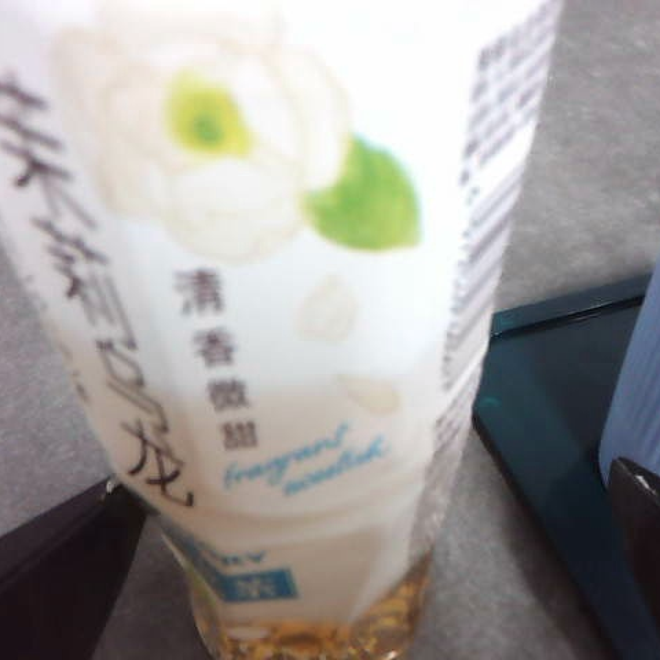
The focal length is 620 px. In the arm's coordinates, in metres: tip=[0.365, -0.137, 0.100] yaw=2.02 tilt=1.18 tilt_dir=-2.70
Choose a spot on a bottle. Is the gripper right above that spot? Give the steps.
Bottle: pixel (275, 316)
Where the gripper would land: (383, 629)
Error right in the picture ≈ -0.011 m
Error up in the picture ≈ -0.025 m, ignoring height (the point only appears above the landing spot because of the viewpoint)
Picture right, in the arm's axes = (cos(yaw), sin(yaw)) = (cos(2.02), sin(2.02)) = (-0.434, 0.901)
Picture up, in the arm's axes = (-sin(yaw), cos(yaw)) = (-0.901, -0.434)
Move = error right × picture right + error up × picture up = -0.011 × (-0.434, 0.901) + (-0.025) × (-0.901, -0.434) = (0.027, 0.001) m
Goal = tip + move = (0.365, -0.137) + (0.027, 0.001) = (0.392, -0.136) m
Length of the move = √(0.027² + 0.001²) = 0.027 m
Lined up (within 0.02 m)? 0.027 ≥ 0.02, so no
